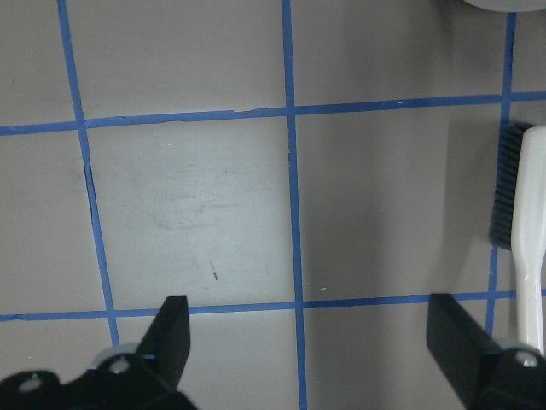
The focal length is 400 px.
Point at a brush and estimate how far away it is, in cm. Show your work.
Position in the image: (518, 218)
Opposite edges: (517, 123), (517, 320)
Size in pixels = 320 - 123 = 197 px
True size: about 22.1 cm
Depth = focal length * true size / size in pixels = 400 * 22.1 / 197 = 44.9 cm
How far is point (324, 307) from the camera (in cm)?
50.1
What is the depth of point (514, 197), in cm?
46.4
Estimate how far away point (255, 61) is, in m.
0.436
